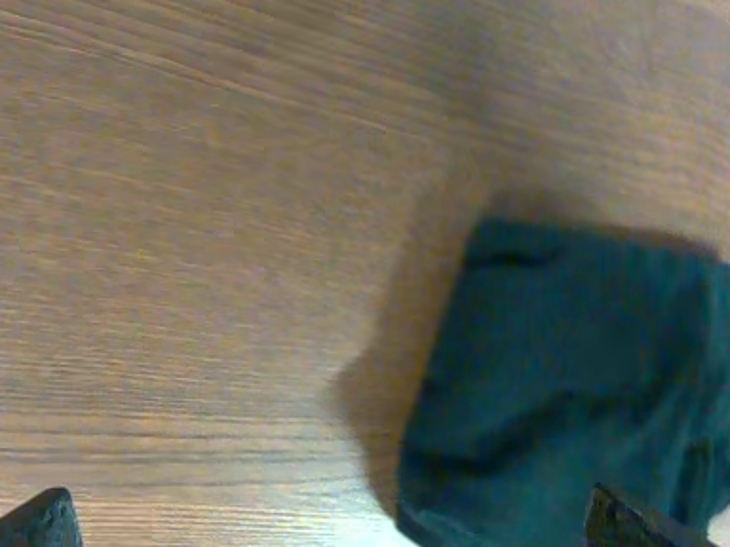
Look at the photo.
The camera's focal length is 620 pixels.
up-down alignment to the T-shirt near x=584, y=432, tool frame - Down by 11.1 cm.
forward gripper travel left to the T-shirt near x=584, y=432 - 16.3 cm.
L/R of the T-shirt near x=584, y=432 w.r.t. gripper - Right.
